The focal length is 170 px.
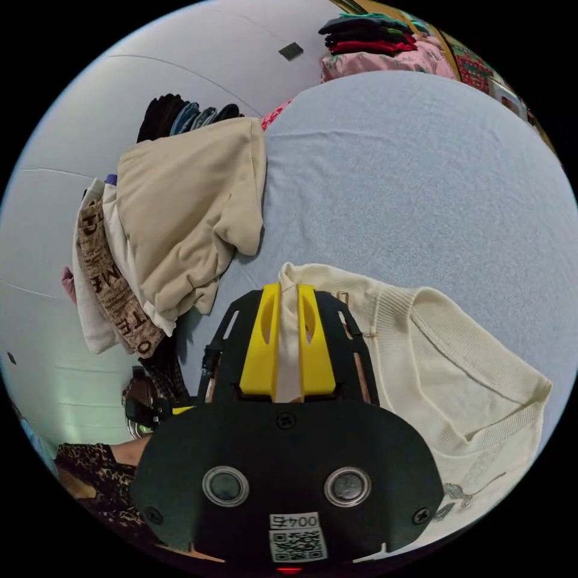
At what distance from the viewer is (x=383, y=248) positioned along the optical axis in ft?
0.466

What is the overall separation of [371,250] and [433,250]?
0.194 ft

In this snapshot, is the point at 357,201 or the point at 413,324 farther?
the point at 357,201

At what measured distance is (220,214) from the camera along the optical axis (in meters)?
0.268

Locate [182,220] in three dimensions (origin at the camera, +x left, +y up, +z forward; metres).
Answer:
(0.188, 0.129, 0.247)

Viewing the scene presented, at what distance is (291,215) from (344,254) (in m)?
0.106

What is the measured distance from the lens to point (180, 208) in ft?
0.779

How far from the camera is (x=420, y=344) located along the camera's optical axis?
0.109 metres

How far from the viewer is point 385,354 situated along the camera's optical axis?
127 millimetres

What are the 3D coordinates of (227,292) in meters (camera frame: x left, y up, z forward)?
(0.113, 0.002, 0.299)

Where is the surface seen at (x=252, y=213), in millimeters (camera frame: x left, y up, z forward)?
(54, 119, 231)

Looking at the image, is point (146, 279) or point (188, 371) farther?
point (188, 371)

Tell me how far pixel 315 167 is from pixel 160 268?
30.6 centimetres

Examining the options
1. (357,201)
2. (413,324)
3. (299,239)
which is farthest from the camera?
(299,239)

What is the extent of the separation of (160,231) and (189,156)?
0.497 ft

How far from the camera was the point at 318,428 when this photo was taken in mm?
42

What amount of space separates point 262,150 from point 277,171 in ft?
0.203

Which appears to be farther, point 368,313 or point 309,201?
point 309,201

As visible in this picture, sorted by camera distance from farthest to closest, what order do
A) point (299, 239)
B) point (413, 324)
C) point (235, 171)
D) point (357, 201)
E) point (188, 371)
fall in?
point (188, 371)
point (235, 171)
point (299, 239)
point (357, 201)
point (413, 324)

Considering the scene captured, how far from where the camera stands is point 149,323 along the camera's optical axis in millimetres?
284

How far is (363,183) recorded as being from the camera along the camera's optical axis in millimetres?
160

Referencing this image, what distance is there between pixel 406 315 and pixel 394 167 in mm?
163

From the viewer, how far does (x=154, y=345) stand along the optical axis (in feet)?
0.931
